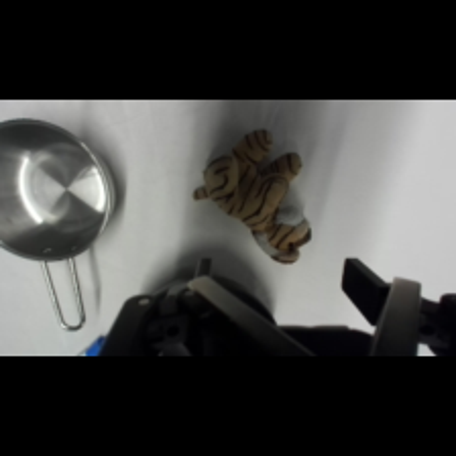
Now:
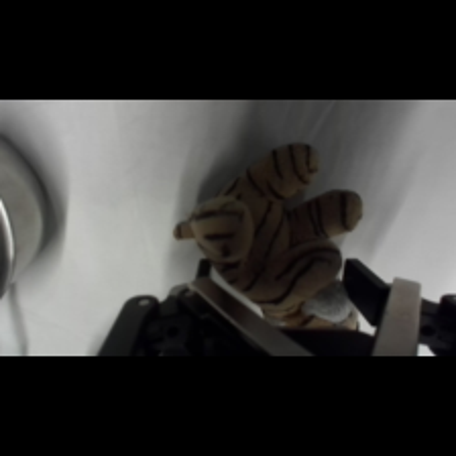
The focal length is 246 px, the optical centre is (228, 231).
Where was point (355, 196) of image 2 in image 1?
[295, 154]
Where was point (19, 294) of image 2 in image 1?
[96, 250]
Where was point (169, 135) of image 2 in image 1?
[185, 135]
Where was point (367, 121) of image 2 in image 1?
[300, 113]
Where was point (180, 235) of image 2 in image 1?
[197, 197]
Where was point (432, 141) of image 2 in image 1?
[341, 120]
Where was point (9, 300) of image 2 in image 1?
[89, 255]
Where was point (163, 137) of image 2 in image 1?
[181, 137]
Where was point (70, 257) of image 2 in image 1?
[128, 220]
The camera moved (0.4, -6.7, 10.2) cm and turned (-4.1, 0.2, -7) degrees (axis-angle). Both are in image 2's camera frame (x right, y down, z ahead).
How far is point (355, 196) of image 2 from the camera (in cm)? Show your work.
Same point in image 1: (295, 154)
Lens distortion: small
Without the rotation = (295, 154) rotated by (4.1, -0.2, 7) degrees = (306, 143)
Parallax in y = 143 - 196 = -53 px
Pixels from centre = 143 - 231 = -88 px
Depth = (focal length * move down - pixels from centre * move ahead) / parallax = (246 * (-6.7) - (-88) * 10.2) / (-53) = (-1648.2 - (-897.6)) / (-53) = -750.6 / (-53) = 14.2 cm
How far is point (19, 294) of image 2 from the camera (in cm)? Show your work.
Same point in image 1: (96, 250)
Lens distortion: small
Without the rotation = (96, 250) rotated by (4.1, -0.2, 7) degrees = (95, 216)
Parallax in y = 216 - 294 = -78 px
Pixels from centre = 216 - 231 = -15 px
Depth = (focal length * move down - pixels from centre * move ahead) / parallax = (246 * (-6.7) - (-15) * 10.2) / (-78) = (-1648.2 - (-153)) / (-78) = -1495.2 / (-78) = 19.2 cm
